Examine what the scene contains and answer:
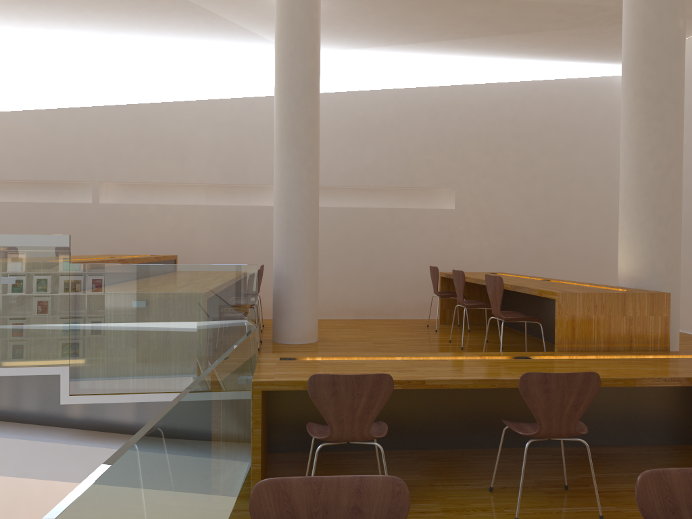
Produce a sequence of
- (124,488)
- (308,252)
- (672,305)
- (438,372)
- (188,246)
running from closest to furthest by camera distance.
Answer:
(124,488)
(438,372)
(672,305)
(308,252)
(188,246)

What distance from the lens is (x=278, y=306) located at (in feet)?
18.1

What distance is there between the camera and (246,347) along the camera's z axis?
3.21 m

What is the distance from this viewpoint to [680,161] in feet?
14.4

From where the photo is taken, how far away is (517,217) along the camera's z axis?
757 cm

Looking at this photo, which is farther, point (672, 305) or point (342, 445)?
point (672, 305)

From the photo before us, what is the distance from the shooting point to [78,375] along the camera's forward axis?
352 cm

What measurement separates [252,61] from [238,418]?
5487mm

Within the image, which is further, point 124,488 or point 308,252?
point 308,252

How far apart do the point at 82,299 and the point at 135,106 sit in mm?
4285

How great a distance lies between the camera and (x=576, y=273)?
765 centimetres

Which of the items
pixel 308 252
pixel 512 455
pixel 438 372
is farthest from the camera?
pixel 308 252

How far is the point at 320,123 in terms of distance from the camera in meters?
7.34

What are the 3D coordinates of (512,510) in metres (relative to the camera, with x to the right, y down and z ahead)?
(0.80, 1.21, 2.88)

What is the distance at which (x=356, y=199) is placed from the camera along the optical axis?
25.0 ft

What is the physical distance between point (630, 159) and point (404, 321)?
3462 mm

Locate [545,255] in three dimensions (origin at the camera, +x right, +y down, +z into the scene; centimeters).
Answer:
(253, -5, 761)

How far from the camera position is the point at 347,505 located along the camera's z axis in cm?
147

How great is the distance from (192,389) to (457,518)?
1.49 meters

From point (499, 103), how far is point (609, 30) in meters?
1.55

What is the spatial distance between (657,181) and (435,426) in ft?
7.94

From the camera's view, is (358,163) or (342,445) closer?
(342,445)

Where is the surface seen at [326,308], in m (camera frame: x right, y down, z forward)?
(-0.25, 0.60, 7.39)
